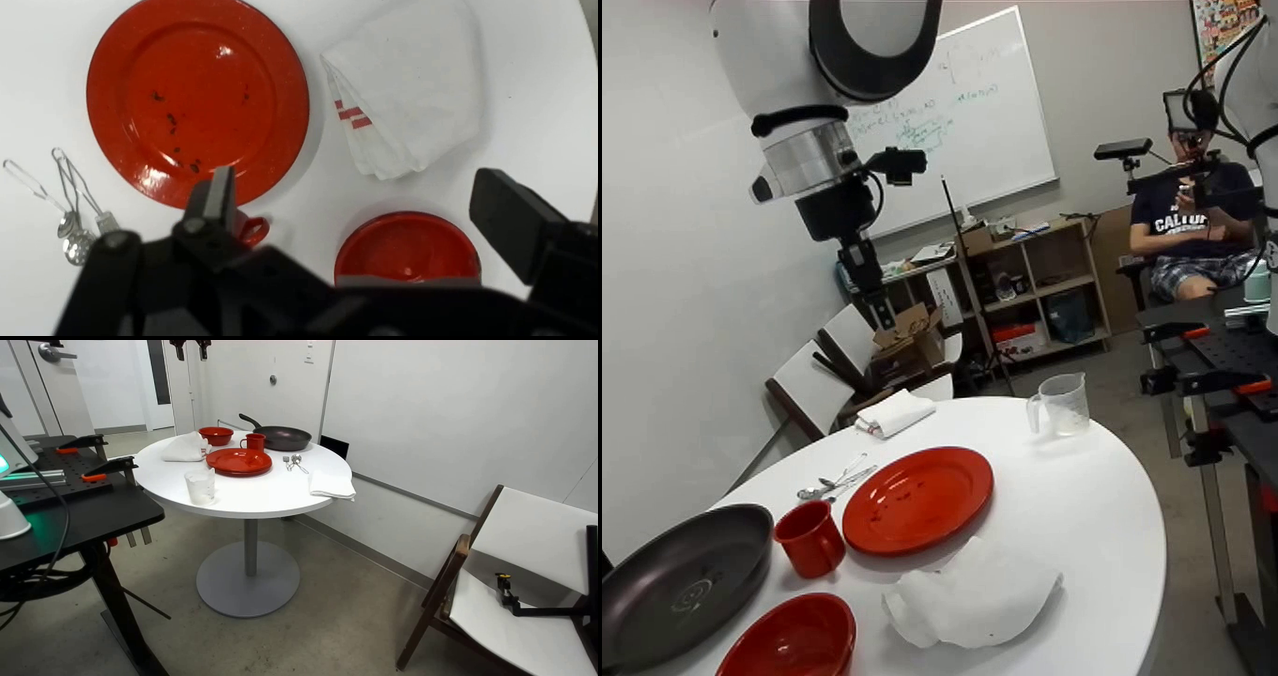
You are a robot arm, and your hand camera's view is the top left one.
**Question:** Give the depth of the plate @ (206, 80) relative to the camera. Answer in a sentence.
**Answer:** The depth is 0.511 m.

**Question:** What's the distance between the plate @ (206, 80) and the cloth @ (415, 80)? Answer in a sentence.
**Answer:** It's about 0.241 m.

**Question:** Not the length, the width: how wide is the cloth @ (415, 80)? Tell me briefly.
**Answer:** Best guess: 0.169 m.

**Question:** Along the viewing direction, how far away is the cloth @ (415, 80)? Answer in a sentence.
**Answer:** The depth is 0.492 m.

